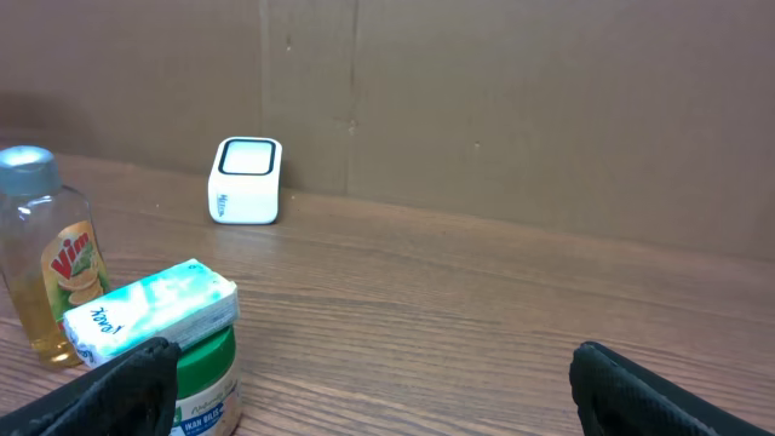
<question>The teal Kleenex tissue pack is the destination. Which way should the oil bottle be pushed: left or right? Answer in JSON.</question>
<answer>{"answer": "right"}</answer>
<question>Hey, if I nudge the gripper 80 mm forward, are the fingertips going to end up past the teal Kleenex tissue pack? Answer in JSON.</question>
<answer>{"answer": false}</answer>
